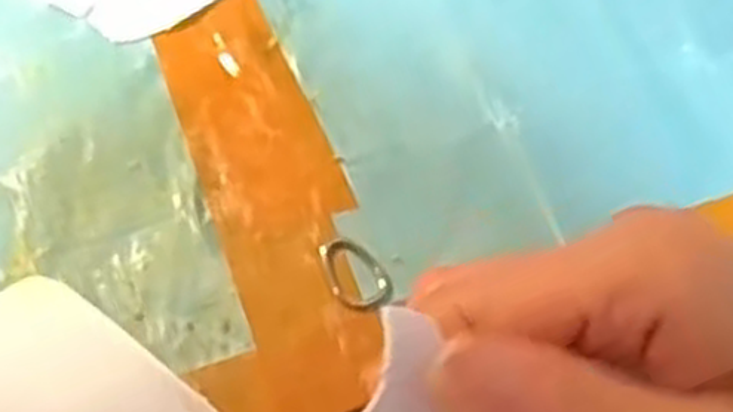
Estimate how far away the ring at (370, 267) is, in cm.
40.7
